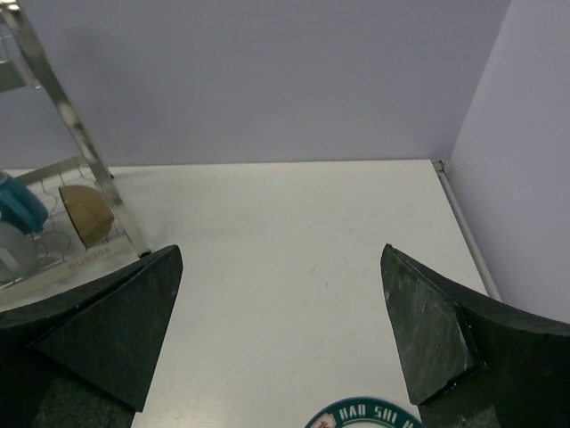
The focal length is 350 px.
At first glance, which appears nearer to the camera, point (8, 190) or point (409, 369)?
point (409, 369)

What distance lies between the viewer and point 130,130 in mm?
761

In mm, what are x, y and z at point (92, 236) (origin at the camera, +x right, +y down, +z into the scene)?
(-331, 40, 575)

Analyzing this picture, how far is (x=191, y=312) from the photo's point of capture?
22.50 inches

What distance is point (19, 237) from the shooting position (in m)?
0.558

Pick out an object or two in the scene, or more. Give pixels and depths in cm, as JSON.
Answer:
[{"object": "rack post", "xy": [69, 117], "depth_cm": 47.8}, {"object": "blue mug", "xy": [20, 203], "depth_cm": 57.9}, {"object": "bowl", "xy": [85, 215], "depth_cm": 56.1}]

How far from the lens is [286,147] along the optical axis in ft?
2.604

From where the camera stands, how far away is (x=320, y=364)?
0.512 meters

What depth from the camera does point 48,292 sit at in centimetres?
60.1

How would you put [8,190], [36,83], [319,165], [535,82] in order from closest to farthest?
[36,83] < [535,82] < [8,190] < [319,165]

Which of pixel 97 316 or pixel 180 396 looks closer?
pixel 97 316

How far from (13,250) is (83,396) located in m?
0.600

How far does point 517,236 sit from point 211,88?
2.018 feet

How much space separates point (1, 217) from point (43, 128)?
29.6cm

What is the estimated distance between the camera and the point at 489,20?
1.959 feet

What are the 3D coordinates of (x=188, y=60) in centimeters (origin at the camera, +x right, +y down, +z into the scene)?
(-19.3, -28.2, 64.6)

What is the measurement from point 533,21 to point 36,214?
0.870 m

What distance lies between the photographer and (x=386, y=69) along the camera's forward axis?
662mm
